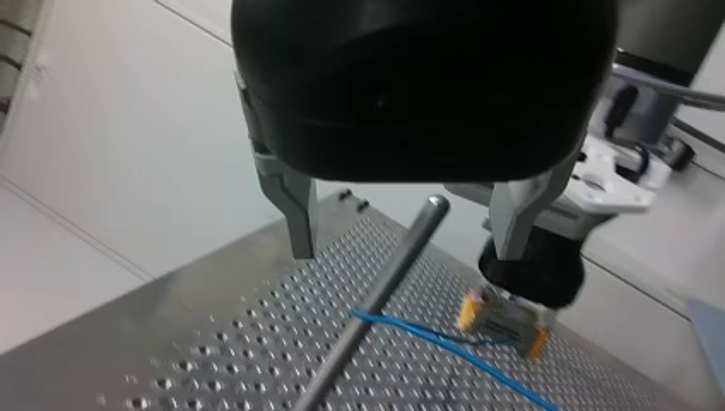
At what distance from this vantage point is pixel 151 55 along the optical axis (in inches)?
50.29

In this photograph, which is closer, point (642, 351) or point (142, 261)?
point (642, 351)

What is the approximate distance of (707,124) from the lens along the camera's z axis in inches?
47.98

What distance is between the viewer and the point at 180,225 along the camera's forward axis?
1.362 m

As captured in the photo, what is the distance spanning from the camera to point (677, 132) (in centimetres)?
123.2

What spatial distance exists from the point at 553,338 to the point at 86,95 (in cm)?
127.2

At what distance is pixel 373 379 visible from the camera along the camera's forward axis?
0.380 metres

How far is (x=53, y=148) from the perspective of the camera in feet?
4.596

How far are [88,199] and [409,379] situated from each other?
1.292 metres

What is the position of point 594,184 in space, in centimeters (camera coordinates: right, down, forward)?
(11.8, -2.0, 27.2)

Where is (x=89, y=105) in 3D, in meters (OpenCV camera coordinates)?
(-0.720, -0.301, 1.348)

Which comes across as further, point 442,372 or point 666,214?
point 666,214

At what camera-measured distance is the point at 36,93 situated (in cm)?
137.9

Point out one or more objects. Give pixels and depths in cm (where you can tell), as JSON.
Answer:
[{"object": "upright post", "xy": [377, 286], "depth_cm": 26.3}, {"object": "blue cable", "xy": [418, 329]}]

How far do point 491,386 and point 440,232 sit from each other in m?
0.742

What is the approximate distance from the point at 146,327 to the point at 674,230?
1.316 metres

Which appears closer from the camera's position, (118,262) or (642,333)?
(642,333)

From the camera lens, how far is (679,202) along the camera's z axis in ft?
4.159
